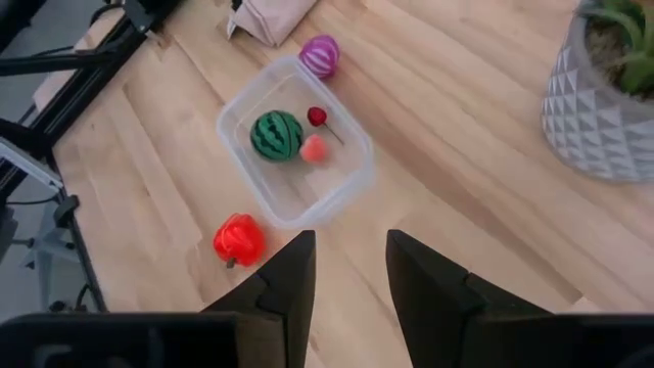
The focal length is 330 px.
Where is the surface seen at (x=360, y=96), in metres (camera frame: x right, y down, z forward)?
(0.043, -0.111, 0.406)

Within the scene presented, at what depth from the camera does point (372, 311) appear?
33.6cm

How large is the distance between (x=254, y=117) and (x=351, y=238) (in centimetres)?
18.2

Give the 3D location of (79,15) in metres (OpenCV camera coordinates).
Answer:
(-0.640, -0.446, 0.854)

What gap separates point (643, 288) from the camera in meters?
0.262

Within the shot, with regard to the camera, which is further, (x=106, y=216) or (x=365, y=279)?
(x=106, y=216)

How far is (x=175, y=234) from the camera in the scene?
461 mm

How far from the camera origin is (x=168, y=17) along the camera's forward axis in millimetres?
604

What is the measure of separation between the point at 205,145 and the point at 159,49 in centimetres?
24.5

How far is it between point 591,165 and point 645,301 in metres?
0.113

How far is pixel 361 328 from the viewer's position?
33.5 centimetres

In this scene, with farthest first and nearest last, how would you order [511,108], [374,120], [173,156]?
[173,156]
[374,120]
[511,108]

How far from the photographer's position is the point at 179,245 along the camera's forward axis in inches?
17.85

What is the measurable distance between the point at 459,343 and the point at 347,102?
37.3 centimetres

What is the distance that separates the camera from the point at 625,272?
26.8 cm

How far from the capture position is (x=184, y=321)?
0.114ft

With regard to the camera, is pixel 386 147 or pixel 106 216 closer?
pixel 386 147

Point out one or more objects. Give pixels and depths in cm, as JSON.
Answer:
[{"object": "green striped ball", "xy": [277, 135], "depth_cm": 36.9}, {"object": "purple ball", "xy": [322, 55], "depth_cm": 39.8}, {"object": "small cherry", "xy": [318, 118], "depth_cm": 40.4}]
